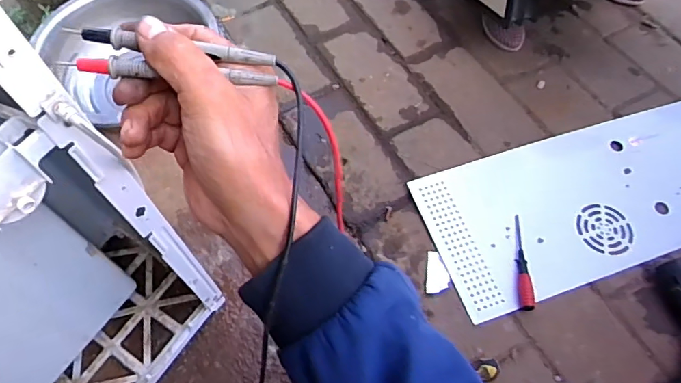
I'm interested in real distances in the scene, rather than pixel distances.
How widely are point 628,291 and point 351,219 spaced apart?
50.8 centimetres

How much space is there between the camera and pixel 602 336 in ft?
2.709

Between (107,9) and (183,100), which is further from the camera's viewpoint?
(107,9)

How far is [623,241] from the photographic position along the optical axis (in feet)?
3.099

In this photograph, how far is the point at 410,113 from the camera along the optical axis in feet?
3.376

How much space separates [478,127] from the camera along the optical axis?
1.041 metres

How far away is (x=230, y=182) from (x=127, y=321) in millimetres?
611

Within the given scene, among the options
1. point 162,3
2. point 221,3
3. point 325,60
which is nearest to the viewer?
point 162,3

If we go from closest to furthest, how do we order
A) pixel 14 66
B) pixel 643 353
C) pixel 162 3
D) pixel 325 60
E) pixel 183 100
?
1. pixel 183 100
2. pixel 14 66
3. pixel 643 353
4. pixel 162 3
5. pixel 325 60

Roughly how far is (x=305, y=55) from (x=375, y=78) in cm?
17.2

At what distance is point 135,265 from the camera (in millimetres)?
813

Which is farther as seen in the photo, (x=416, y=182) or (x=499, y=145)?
(x=499, y=145)

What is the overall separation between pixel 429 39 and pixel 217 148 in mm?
1021

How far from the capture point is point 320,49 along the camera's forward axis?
3.698ft

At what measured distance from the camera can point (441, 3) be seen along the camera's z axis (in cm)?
127.3

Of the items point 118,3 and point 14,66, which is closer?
point 14,66

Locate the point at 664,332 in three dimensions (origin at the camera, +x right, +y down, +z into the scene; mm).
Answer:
(560, 243, 840)

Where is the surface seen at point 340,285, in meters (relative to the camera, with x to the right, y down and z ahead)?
(0.000, 0.052, 0.270)

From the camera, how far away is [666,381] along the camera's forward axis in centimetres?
77.3

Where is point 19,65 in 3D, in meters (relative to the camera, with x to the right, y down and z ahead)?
(-0.208, -0.081, 0.314)

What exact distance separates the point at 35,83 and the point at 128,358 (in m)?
0.538

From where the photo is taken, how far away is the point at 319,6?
1210 mm

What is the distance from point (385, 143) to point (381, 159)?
0.047 meters
